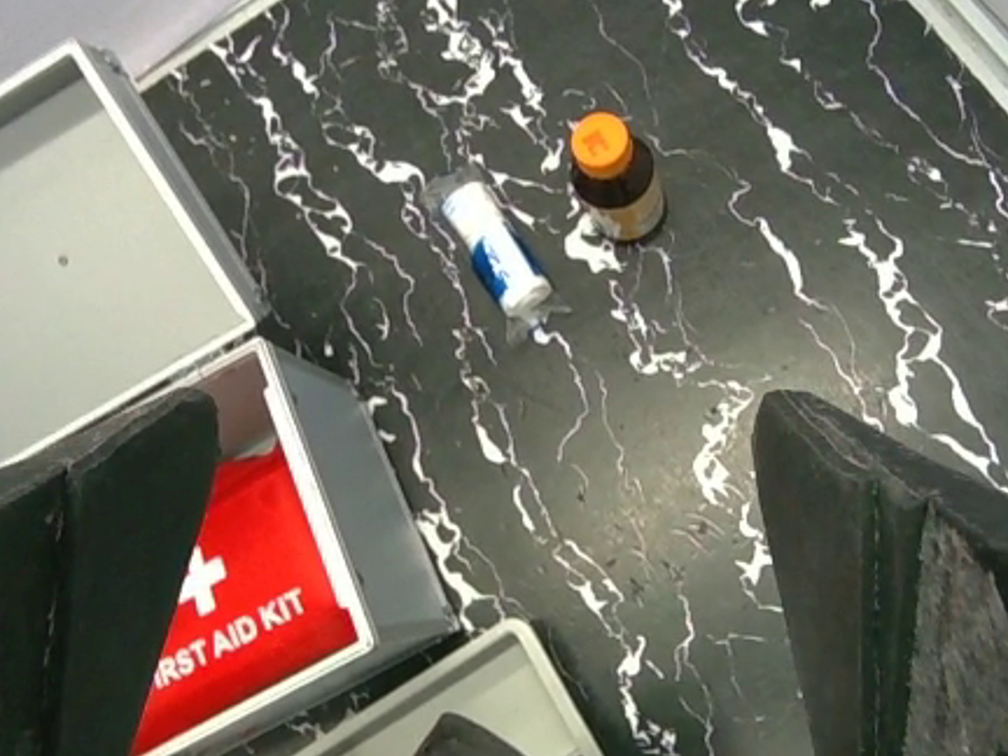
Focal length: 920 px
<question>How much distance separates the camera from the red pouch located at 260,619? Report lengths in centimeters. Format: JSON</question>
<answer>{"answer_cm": 48.9}</answer>
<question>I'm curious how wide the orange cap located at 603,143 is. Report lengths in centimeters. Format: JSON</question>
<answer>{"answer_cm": 3.0}</answer>
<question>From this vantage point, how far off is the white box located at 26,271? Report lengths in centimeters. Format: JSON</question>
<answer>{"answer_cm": 47.7}</answer>
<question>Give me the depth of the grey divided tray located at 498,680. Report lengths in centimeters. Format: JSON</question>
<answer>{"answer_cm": 48.8}</answer>
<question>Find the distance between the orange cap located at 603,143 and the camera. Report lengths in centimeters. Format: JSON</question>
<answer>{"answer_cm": 45.3}</answer>
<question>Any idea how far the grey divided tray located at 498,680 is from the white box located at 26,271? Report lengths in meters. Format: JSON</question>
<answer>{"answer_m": 0.329}</answer>
